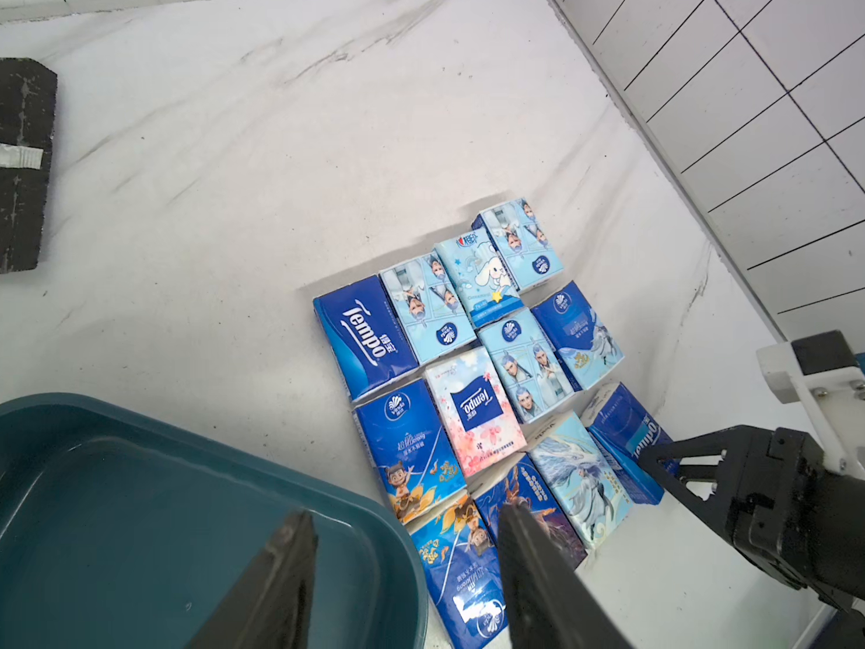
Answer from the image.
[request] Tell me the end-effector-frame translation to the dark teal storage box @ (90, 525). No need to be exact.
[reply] left 7 inches; down 5 inches; forward 3 inches
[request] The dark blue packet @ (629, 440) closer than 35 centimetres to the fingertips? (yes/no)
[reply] yes
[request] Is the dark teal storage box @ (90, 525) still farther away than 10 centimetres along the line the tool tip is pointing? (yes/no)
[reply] no
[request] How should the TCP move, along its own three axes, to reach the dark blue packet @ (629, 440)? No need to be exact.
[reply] right 7 inches; down 5 inches; forward 6 inches
